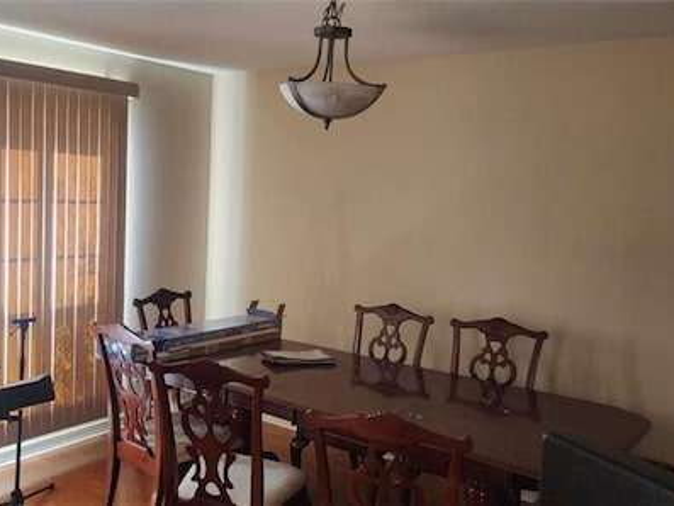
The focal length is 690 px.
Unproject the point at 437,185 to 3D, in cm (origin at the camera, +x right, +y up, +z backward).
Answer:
(51, 35, -365)

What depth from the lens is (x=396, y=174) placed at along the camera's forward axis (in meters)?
3.78

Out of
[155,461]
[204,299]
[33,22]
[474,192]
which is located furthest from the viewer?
[204,299]

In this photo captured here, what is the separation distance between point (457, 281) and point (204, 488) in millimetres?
1798

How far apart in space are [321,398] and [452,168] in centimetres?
156

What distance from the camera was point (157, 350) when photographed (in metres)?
2.77

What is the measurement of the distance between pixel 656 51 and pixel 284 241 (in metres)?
2.16

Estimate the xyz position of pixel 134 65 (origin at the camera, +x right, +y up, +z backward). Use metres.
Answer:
(-1.17, 1.08, -3.88)

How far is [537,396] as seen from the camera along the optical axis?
2845 millimetres

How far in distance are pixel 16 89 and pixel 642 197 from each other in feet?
9.59

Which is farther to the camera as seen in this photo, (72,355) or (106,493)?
(72,355)

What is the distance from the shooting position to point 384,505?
1922mm

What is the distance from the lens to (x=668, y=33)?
9.88ft

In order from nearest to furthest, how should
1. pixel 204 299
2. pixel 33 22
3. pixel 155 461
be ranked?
pixel 155 461 < pixel 33 22 < pixel 204 299

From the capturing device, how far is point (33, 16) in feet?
9.37

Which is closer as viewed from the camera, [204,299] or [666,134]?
[666,134]

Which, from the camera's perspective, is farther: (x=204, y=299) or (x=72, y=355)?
(x=204, y=299)

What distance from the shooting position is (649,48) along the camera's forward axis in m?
3.10

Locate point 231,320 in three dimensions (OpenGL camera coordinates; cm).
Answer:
(-53, -34, -345)

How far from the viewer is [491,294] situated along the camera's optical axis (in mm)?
3536

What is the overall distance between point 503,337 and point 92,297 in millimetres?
2160

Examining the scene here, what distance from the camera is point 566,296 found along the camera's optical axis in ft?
11.0

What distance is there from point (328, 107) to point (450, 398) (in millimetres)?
1209
